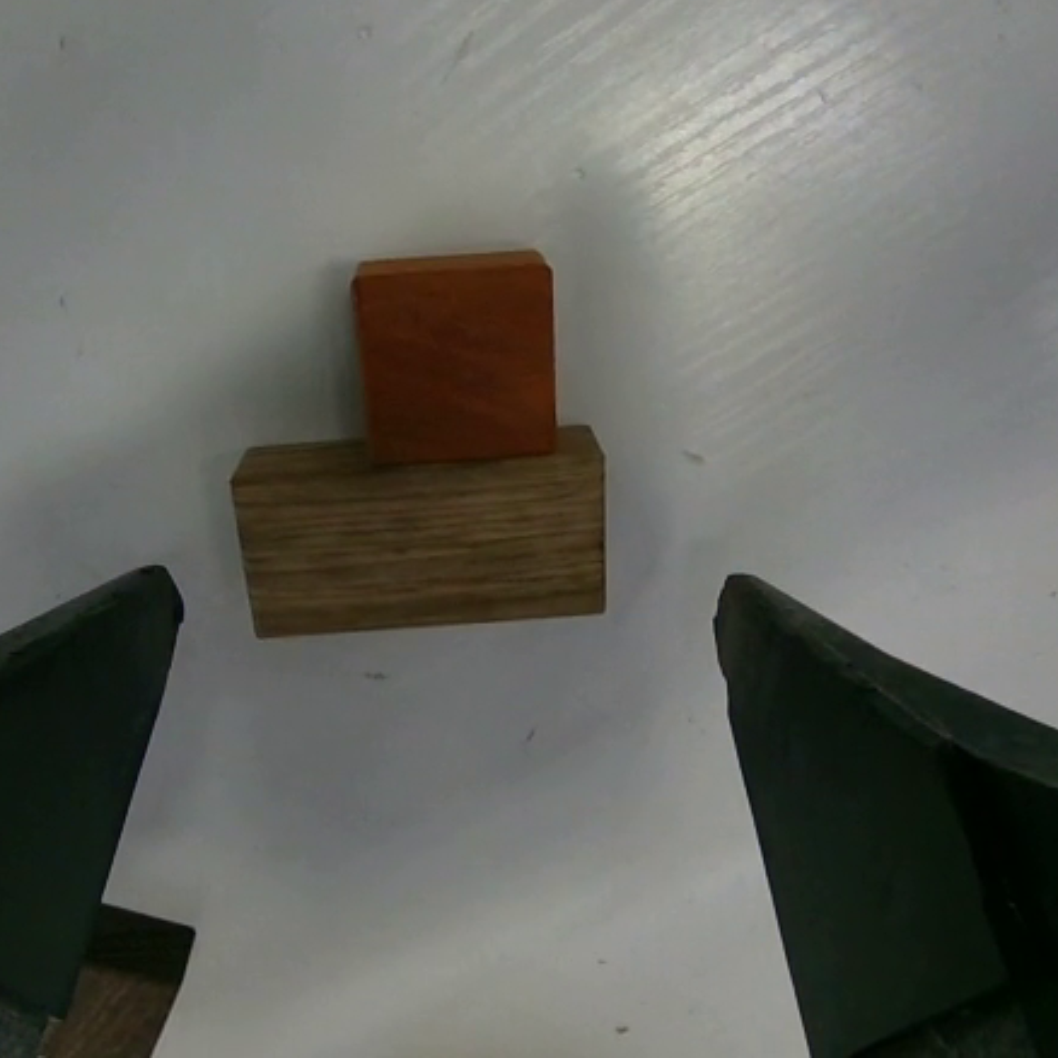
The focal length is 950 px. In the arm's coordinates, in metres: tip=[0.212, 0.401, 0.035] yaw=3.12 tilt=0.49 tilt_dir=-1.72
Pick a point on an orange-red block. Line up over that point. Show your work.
Orange-red block: at (457, 353)
Spot straight below the gripper: (441, 568)
Gap right in the image ~ 0.003 m
Gap up in the image ~ 0.035 m
Image right, in the arm's axes = (cos(yaw), sin(yaw)) = (cos(3.12), sin(3.12)) = (-1.000, 0.022)
Image up, in the arm's axes = (-sin(yaw), cos(yaw)) = (-0.022, -1.000)
Move = gap right * image right + gap up * image up = 0.003 * (-1.000, 0.022) + 0.035 * (-0.022, -1.000) = (-0.004, -0.035) m
New position = tip + move = (0.212, 0.401) + (-0.004, -0.035) = (0.208, 0.366) m
Length of the move = sqrt((-0.004)**2 + (-0.035)**2) = 0.035 m
Lined up before moving (within 0.02 m)? 0.035 >= 0.02, so no
